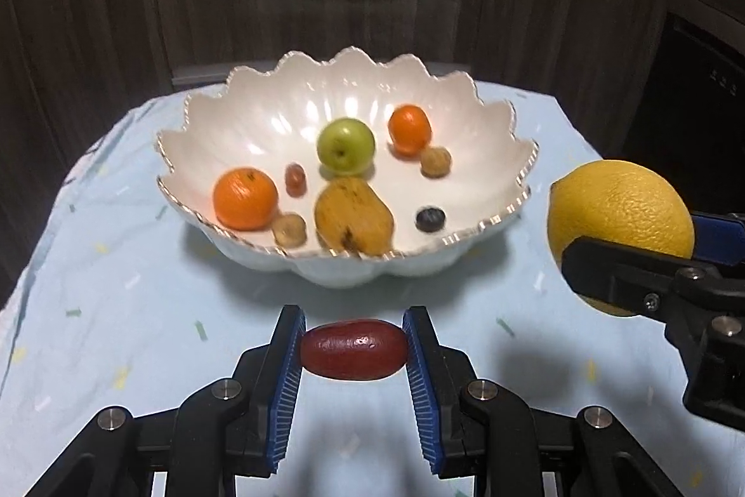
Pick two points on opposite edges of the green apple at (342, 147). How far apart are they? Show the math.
True span ≈ 4.7 cm
Edge pixels: (316, 147), (375, 147)
Span in the image = 375 − 316 = 59 px
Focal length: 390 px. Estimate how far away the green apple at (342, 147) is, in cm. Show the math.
Depth = focal length × true span / span in the image = 390 × 4.7 / 59 = 31.1 cm
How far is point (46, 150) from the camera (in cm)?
72.4
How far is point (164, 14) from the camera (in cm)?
59.1
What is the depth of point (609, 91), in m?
0.691
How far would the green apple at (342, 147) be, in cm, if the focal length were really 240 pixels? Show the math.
Depth = focal length × true span / span in the image = 240 × 4.7 / 59 = 19.1 cm
